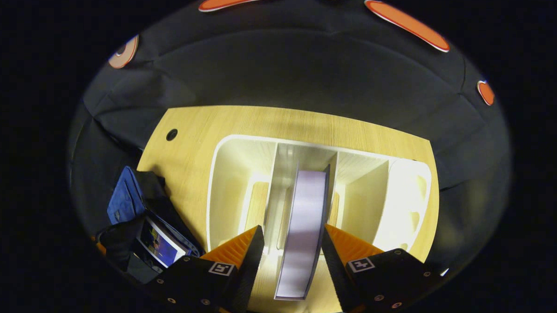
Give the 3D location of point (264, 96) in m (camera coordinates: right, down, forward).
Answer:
(-0.040, -0.186, 0.382)

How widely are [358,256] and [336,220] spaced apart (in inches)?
10.22

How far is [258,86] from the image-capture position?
1.077ft

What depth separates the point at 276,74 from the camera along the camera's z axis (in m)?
0.27

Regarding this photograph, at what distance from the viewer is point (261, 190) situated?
351mm

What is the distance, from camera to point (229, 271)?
0.189 feet

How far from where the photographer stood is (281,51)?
196 millimetres

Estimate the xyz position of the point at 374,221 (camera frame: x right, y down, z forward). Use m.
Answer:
(0.143, 0.109, 0.172)

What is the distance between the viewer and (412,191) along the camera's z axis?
0.16 meters

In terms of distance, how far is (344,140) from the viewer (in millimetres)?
393

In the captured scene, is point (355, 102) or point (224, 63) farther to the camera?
point (355, 102)

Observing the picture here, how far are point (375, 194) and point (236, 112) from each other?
46.1 cm

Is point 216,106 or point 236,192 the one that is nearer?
point 236,192

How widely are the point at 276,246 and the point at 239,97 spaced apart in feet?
1.51

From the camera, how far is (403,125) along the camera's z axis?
1.119 ft

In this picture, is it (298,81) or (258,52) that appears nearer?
(258,52)

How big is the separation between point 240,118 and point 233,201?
298 millimetres
